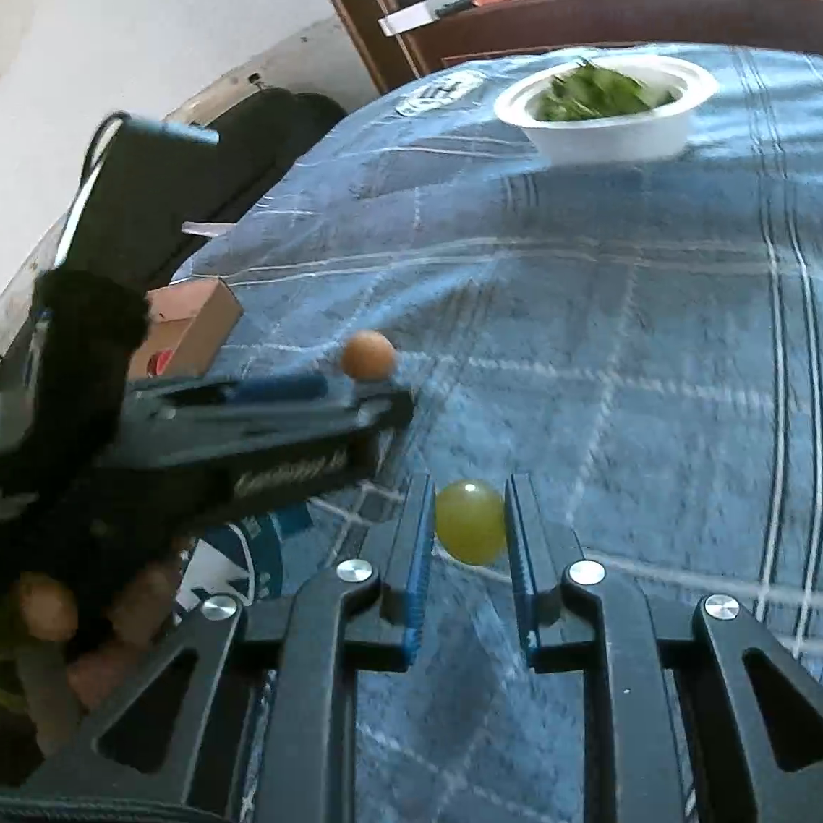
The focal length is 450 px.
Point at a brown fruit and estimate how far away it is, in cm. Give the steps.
Location: (367, 355)
Endpoints: (340, 356), (396, 356)
Span in the image = 396 - 340 = 56 px
Physical span ≈ 2.7 cm
Distance = focal length * physical span / span in the image = 450 * 2.7 / 56 = 21.7 cm
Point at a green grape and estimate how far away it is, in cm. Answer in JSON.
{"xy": [469, 521], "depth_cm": 12.0}
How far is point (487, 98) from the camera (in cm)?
44.1
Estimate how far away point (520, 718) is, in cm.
10.6
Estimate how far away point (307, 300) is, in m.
0.29
